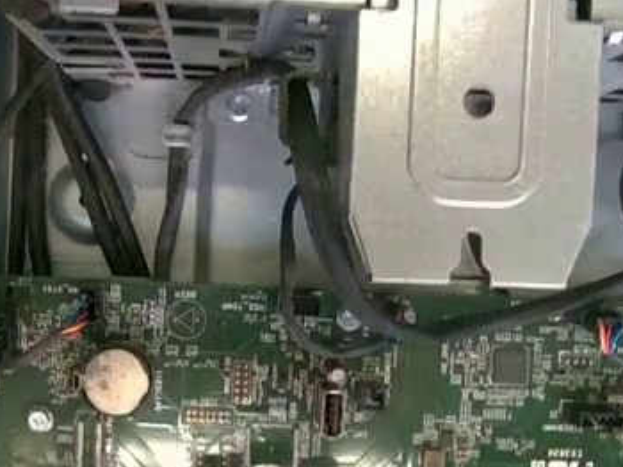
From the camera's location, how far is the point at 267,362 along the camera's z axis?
8.70 inches

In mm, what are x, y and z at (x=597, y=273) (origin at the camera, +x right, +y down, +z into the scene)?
(96, 14, 247)

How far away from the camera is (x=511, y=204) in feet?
0.468

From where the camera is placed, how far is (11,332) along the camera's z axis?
21.0cm

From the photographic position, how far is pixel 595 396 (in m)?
0.234

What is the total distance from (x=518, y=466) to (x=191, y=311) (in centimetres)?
11.6

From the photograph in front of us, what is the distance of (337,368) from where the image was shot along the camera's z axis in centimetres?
21.3

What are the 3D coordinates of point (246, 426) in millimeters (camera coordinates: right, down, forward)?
(-21, 61, 220)

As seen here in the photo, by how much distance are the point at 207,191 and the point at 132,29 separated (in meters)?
0.077

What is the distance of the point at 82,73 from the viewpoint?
21.4 centimetres

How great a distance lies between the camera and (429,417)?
228mm

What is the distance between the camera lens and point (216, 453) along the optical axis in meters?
0.219

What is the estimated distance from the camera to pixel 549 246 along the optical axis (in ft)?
0.472

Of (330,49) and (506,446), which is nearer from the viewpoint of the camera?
(330,49)

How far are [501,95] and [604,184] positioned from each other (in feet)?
0.403

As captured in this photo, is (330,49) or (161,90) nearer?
(330,49)

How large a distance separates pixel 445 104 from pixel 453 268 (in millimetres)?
32

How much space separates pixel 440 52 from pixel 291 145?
3.6cm

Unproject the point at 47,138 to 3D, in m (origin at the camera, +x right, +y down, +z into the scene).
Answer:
(-0.087, -0.031, 0.226)

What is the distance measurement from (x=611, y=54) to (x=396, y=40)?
0.063 meters

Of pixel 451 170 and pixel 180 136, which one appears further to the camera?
pixel 180 136
